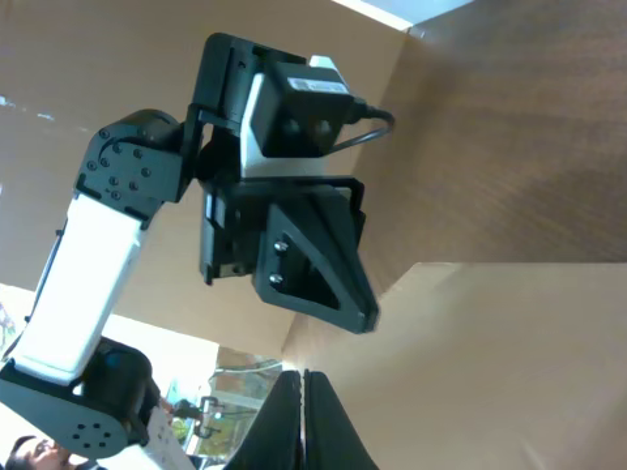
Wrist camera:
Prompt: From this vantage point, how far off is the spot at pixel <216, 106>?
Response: Maybe 28.9 cm.

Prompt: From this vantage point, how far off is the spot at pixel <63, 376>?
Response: Maybe 36.2 cm.

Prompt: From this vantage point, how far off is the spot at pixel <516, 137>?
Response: Maybe 40.7 cm.

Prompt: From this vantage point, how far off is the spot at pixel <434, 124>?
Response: Maybe 59.6 cm.

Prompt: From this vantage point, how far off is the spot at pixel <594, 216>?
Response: Maybe 29.6 cm.

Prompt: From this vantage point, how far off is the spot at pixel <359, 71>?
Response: Maybe 85.8 cm.

